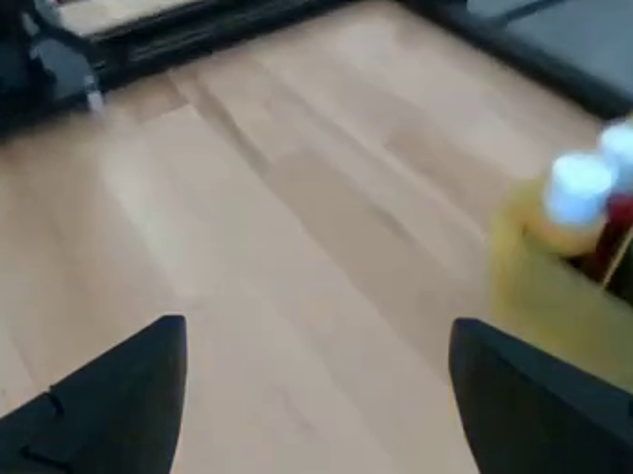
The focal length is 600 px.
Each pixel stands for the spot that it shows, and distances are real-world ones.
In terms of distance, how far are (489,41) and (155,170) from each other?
0.306 m

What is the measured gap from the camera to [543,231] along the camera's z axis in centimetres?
29.1

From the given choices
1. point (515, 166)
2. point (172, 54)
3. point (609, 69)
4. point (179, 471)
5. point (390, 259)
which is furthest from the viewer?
point (609, 69)

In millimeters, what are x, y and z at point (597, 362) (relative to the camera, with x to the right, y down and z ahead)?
(133, 60, 295)

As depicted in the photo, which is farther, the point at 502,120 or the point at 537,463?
the point at 502,120

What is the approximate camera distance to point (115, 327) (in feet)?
1.119

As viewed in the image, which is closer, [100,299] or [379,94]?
[100,299]

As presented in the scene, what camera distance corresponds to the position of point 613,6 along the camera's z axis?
7.569 ft

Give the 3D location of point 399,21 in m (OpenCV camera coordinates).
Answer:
(0.078, -0.205, 0.578)

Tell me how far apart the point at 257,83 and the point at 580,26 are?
206.7 centimetres

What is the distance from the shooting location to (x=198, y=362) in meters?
0.325

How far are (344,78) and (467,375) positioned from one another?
1.450 ft

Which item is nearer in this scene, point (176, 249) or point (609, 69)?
point (176, 249)

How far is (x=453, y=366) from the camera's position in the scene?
0.109 metres

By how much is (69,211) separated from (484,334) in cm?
37.1

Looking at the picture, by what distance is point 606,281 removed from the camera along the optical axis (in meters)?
0.290

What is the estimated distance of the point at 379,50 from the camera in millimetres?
543

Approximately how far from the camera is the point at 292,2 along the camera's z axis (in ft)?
1.889

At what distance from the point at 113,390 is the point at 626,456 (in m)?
0.058

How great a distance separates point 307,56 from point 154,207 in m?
0.218

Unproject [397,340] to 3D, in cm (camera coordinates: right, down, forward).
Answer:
(4.4, 5.7, 33.4)

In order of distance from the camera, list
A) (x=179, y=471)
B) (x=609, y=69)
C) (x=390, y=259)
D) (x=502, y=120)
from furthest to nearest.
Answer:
(x=609, y=69) > (x=502, y=120) > (x=390, y=259) > (x=179, y=471)

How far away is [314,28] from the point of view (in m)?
0.572
